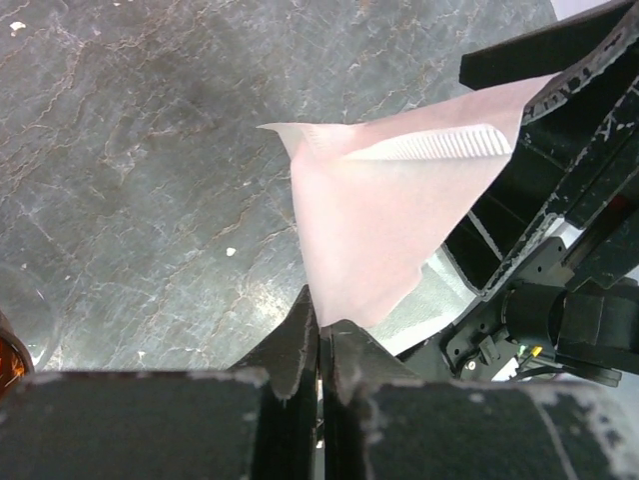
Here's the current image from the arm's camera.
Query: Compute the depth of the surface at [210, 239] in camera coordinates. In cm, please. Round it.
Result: 33 cm
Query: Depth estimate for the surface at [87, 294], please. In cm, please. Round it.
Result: 30 cm
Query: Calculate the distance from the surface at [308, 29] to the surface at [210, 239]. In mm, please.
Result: 196 mm
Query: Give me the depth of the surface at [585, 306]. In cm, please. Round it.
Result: 35 cm
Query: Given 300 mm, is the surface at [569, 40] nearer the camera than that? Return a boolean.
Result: True
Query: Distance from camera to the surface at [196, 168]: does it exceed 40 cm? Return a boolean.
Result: False
